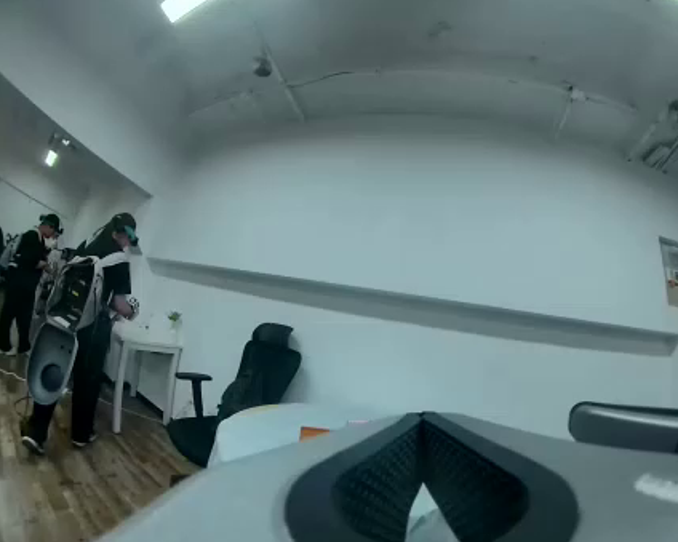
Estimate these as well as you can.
The direct distance between the surface at (557, 274) and the surface at (274, 293) works out to 194 cm.
Of the two, the surface at (234, 181) and the surface at (557, 274), the farther is the surface at (234, 181).
Measured from the camera, the farther of the surface at (574, 232) and the surface at (414, 159) is the surface at (414, 159).
Out of the surface at (274, 293) and the surface at (335, 389), closest to the camera is the surface at (335, 389).
